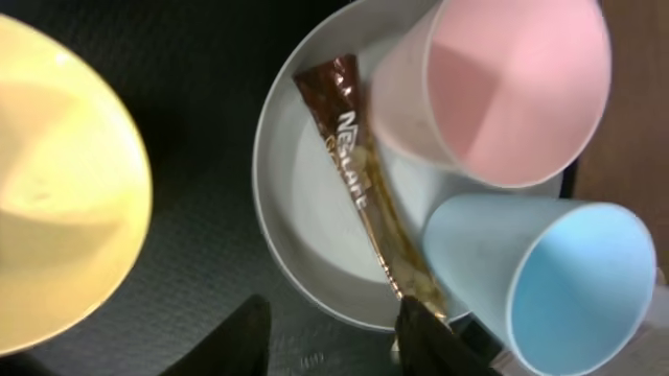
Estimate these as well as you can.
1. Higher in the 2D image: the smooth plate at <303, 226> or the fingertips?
The smooth plate at <303, 226>.
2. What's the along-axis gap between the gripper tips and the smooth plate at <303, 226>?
95 mm.
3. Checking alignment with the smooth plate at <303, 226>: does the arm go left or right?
Left.
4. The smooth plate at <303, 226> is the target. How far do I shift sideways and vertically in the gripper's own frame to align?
16 mm to the left, 29 mm down.
